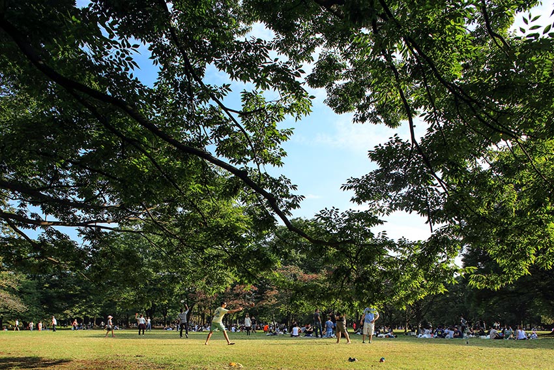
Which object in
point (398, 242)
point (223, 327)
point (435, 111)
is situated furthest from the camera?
point (223, 327)

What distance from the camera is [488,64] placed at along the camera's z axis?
553 cm

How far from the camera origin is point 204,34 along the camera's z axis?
6.58m

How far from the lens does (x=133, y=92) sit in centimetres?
602

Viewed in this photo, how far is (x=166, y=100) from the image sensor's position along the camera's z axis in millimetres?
7281

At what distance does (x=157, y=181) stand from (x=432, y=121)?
521 centimetres

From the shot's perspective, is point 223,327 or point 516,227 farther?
point 223,327

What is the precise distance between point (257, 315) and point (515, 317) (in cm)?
3062

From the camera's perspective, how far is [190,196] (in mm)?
8758

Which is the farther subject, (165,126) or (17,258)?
(17,258)

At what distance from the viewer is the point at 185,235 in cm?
970

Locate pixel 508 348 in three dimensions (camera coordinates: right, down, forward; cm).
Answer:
(892, 627, 1381)

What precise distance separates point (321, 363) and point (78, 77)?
811cm

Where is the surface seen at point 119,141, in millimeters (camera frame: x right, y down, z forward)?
(-3085, -843, 7031)

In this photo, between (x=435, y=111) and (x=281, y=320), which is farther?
(x=281, y=320)

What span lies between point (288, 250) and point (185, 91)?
4.00m

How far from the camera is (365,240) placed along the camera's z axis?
23.1 feet

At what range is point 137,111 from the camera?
5.25m

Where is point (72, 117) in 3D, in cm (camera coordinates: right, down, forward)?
(-367, -122, 645)

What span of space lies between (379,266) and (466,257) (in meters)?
31.5

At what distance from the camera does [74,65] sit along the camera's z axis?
529cm

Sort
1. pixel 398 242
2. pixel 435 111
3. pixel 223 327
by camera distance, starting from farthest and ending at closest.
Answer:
pixel 223 327, pixel 398 242, pixel 435 111

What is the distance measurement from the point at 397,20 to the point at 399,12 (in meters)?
0.42
